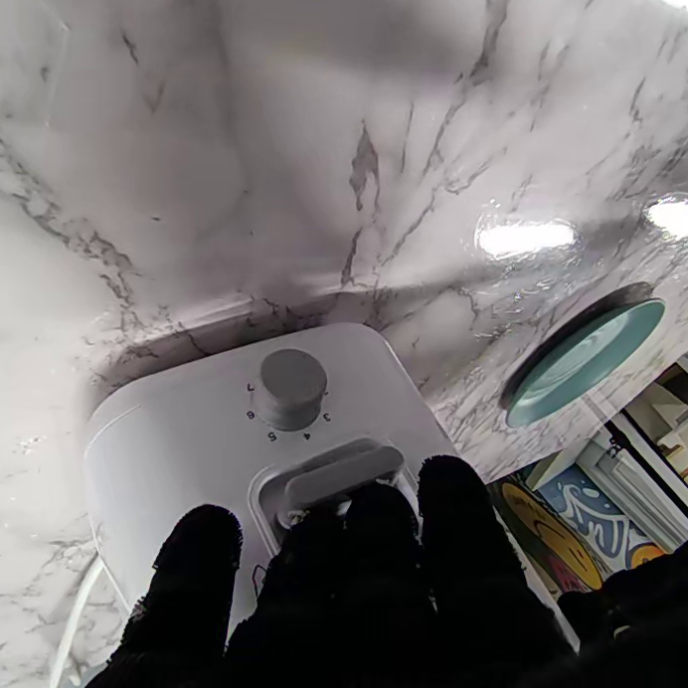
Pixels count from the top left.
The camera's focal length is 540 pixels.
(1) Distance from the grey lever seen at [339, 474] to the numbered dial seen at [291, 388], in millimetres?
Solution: Approx. 34 mm.
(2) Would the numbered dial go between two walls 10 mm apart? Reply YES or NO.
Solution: NO.
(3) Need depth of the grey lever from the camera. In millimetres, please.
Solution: Approx. 184 mm.
